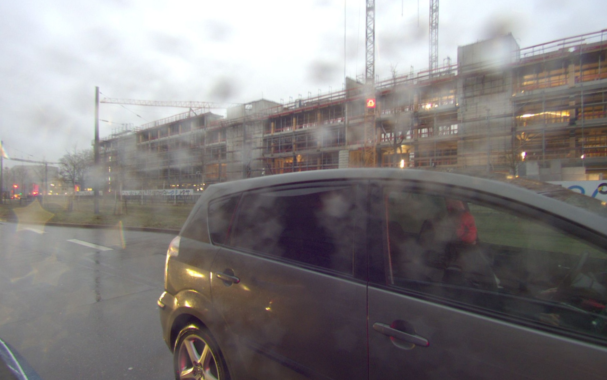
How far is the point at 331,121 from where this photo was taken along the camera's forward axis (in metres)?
55.5

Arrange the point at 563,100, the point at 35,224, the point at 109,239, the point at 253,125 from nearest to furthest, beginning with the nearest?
the point at 109,239 → the point at 35,224 → the point at 563,100 → the point at 253,125

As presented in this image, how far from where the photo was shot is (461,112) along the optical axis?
43.1 m

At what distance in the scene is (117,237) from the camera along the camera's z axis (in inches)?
444

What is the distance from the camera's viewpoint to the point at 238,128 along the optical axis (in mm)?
70057

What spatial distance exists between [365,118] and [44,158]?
1513 inches

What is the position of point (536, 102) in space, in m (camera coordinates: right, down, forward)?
(26.19, -9.54, 40.01)

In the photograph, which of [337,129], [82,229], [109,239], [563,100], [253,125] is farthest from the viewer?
[253,125]

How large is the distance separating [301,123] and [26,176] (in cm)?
4314

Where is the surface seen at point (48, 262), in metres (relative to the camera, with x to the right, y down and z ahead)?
(-5.54, 1.53, 7.28)

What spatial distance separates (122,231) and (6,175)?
5085 cm

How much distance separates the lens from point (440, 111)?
44.6m

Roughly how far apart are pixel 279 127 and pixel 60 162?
147 ft

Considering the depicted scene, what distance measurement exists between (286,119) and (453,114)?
29.3 m

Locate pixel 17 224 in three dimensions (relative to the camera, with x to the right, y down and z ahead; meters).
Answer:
(-14.20, 1.65, 16.58)

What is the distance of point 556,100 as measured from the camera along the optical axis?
38839 mm

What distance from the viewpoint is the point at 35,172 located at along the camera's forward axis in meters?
35.5

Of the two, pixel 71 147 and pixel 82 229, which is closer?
pixel 82 229

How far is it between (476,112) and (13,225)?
44.4 meters

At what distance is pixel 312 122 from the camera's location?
6697 cm

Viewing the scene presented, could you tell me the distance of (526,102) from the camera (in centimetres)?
3729

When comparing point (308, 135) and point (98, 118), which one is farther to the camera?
point (308, 135)

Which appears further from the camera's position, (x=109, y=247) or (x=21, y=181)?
(x=21, y=181)
